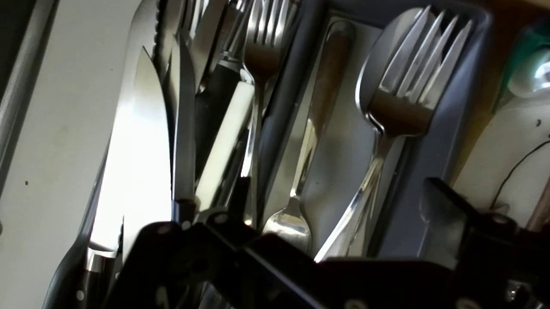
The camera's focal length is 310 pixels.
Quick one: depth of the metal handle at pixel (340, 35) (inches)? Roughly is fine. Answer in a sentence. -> The metal handle at pixel (340, 35) has a depth from the camera of 9 inches.
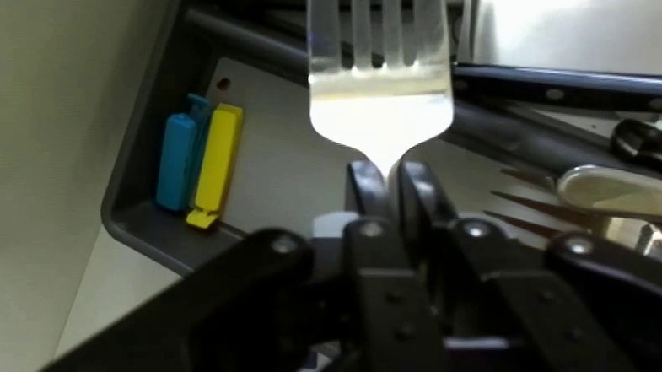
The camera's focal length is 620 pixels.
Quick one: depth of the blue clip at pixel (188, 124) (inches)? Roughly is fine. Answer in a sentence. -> The blue clip at pixel (188, 124) has a depth from the camera of 12 inches.
